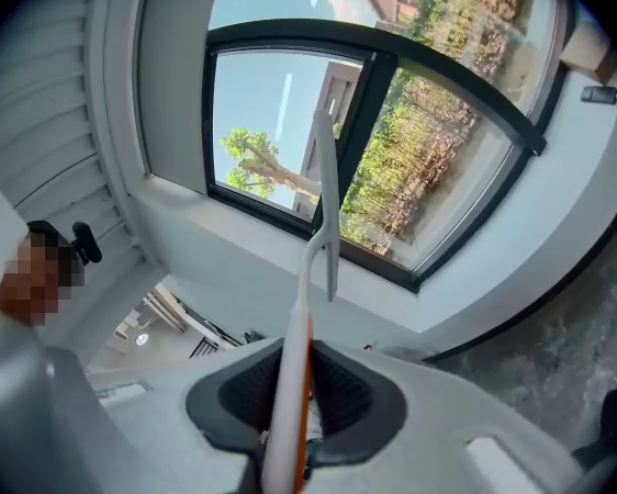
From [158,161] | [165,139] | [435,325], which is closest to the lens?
[435,325]

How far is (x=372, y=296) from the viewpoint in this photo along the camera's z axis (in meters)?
0.72

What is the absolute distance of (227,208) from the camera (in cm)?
91.1

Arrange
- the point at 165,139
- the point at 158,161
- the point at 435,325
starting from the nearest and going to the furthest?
the point at 435,325
the point at 165,139
the point at 158,161

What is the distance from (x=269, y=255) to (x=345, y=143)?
564 millimetres

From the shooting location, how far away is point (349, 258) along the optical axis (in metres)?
0.84

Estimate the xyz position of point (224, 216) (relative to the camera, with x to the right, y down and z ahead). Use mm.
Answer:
(-465, -173, 855)

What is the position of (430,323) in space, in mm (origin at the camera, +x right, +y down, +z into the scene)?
(549, 330, 600)

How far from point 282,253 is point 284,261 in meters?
0.05

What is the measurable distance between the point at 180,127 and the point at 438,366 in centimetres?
201.4

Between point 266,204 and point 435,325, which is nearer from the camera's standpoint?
point 435,325

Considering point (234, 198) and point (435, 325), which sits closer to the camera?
point (435, 325)

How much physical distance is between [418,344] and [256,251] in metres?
0.94

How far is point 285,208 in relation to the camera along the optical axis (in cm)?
92.4

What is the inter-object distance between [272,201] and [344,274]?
0.58 m

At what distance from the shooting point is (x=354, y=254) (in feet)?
2.82

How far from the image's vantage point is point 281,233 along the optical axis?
0.87 m

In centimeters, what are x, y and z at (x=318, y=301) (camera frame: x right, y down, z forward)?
(5.0, 25.3, 74.6)

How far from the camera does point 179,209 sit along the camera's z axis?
812 millimetres

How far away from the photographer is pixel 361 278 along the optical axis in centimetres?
78.2

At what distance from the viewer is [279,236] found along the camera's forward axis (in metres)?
0.85

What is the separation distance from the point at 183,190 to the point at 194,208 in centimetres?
26.3

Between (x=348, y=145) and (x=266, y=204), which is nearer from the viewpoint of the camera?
(x=348, y=145)
